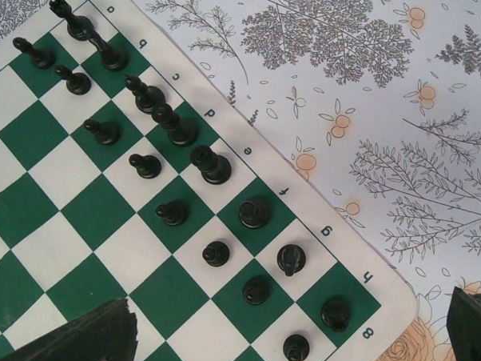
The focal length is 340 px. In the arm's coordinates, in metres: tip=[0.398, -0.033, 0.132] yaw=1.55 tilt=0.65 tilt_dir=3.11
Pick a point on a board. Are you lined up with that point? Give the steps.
Board: at (65, 246)
Going straight down, the gripper lands at: (300, 290)
Error right in the picture ≈ -0.152 m
Error up in the picture ≈ 0.027 m
Picture right, in the arm's axes = (cos(yaw), sin(yaw)) = (cos(1.55), sin(1.55)) = (0.021, 1.000)
Picture up, in the arm's axes = (-sin(yaw), cos(yaw)) = (-1.000, 0.021)
Move = error right × picture right + error up × picture up = -0.152 × (0.021, 1.000) + 0.027 × (-1.000, 0.021) = (-0.030, -0.151) m
New position = tip + move = (0.398, -0.033) + (-0.030, -0.151) = (0.368, -0.184) m
Distance to move = √((-0.030)² + (-0.151)²) = 0.154 m
Lined up (within 0.02 m)? 0.154 ≥ 0.02, so no
